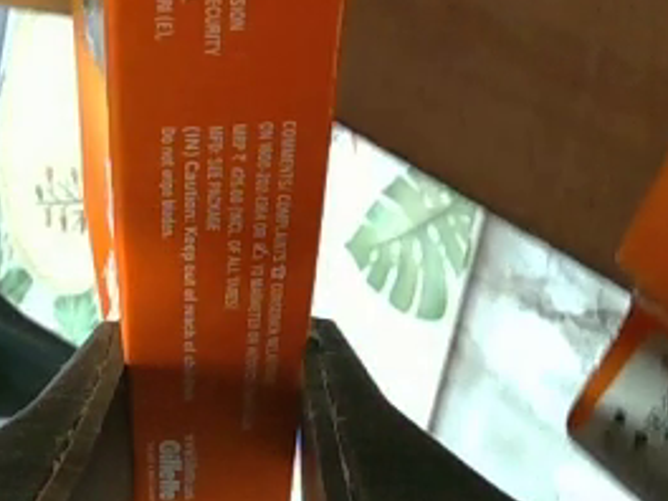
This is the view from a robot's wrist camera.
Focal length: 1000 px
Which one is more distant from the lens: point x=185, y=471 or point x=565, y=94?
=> Point x=565, y=94
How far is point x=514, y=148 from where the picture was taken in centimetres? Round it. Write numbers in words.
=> Sixteen centimetres
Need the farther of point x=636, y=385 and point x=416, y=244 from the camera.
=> Point x=416, y=244
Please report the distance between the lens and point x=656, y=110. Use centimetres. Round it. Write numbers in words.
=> Fifteen centimetres
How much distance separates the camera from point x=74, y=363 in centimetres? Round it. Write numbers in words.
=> Twelve centimetres
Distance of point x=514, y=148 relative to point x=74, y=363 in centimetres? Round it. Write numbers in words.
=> Eight centimetres
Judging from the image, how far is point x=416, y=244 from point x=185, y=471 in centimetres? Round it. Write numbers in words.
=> Thirty-two centimetres
